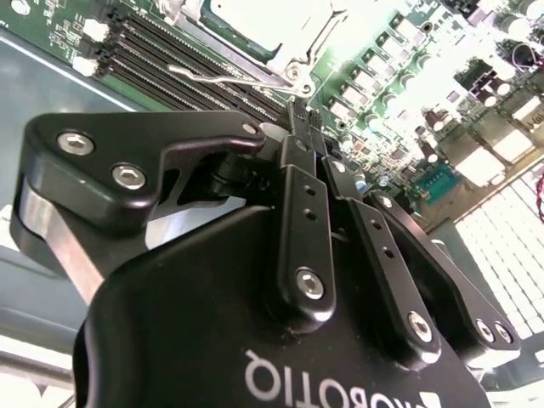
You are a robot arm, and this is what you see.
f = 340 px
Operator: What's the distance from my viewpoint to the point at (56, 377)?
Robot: 26.3 cm
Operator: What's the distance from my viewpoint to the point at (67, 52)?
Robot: 18.2 cm
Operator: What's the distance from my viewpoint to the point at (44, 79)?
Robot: 17.5 cm
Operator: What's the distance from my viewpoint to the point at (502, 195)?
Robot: 18.6 cm
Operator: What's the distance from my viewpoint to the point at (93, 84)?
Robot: 18.9 cm
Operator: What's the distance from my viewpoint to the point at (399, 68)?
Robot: 18.3 cm
